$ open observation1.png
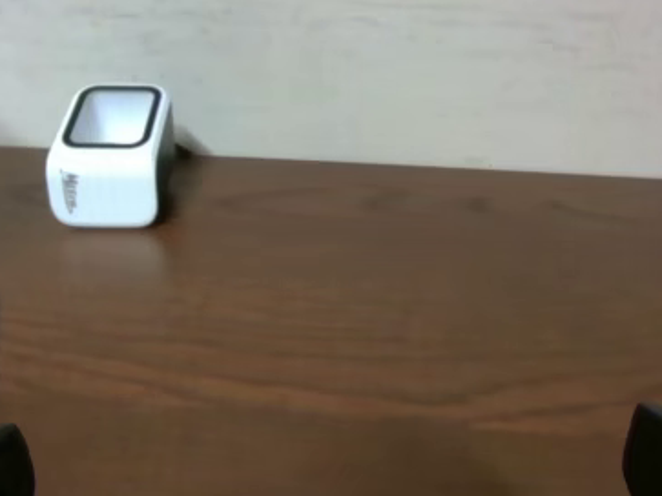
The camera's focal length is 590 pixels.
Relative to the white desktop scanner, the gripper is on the right.
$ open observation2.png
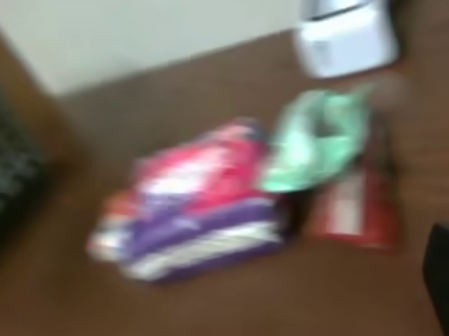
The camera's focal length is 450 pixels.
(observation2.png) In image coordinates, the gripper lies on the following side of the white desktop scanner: left.
